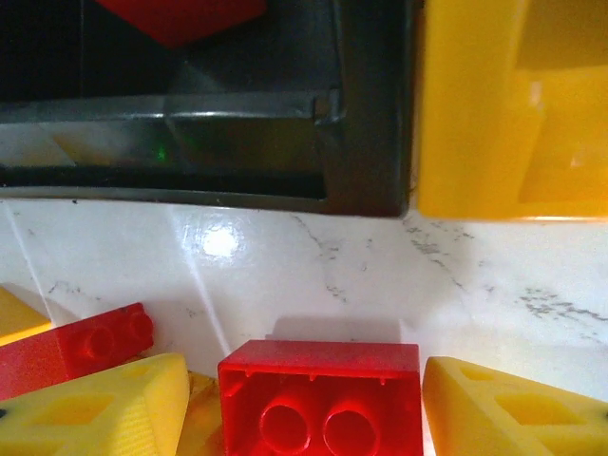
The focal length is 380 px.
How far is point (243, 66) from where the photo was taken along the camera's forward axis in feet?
0.355

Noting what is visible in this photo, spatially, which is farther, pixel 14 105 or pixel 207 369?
pixel 207 369

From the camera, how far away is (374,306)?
103 millimetres

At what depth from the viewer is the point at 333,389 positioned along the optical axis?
0.090 m

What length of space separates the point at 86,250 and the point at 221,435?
0.262 feet

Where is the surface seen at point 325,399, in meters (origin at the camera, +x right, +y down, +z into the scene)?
(0.005, 0.040, 0.089)

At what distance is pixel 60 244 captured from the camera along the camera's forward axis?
0.136m

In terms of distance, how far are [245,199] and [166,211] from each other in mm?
54

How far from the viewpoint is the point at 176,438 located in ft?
0.283

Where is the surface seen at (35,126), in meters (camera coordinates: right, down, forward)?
(-0.056, -0.022, 0.078)

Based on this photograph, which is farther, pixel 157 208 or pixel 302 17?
pixel 157 208

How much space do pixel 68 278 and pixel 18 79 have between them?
6.8 centimetres

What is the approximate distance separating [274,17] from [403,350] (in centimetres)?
9.8

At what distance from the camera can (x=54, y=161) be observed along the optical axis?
85 millimetres

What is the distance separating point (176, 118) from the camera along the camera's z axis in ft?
0.222

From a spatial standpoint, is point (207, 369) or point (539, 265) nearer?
point (539, 265)

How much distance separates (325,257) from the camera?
4.21 inches

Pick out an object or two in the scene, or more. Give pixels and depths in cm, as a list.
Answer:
- red two-stud brick [320, 405]: 8.8 cm
